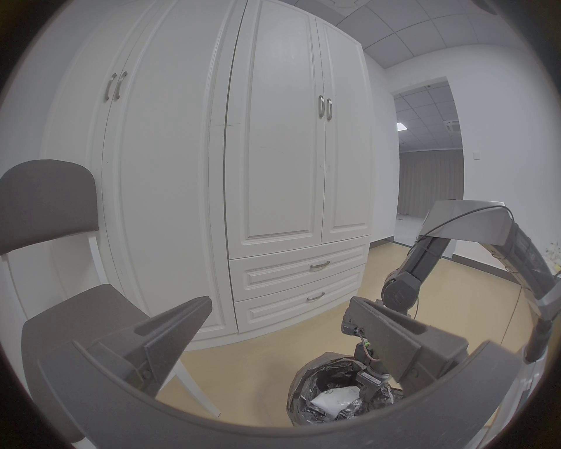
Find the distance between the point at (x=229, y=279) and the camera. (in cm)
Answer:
51.2 cm
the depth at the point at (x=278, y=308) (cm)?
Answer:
63.6 cm
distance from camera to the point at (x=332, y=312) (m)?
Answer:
0.796 m
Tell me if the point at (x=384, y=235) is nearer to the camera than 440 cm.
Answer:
yes
